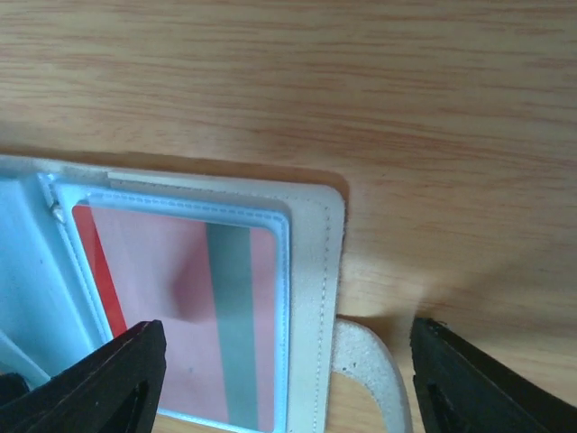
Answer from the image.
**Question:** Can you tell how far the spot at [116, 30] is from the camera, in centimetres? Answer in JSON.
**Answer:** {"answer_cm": 7.4}

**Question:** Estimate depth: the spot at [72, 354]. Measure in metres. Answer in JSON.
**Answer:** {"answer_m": 0.124}

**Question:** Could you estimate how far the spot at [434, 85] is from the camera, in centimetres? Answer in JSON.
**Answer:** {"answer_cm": 6.4}

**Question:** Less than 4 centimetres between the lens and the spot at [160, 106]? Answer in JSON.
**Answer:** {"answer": false}

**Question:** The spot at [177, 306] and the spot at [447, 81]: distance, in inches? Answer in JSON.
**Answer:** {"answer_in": 3.6}

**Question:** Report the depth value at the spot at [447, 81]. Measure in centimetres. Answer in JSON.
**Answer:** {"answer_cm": 6.4}

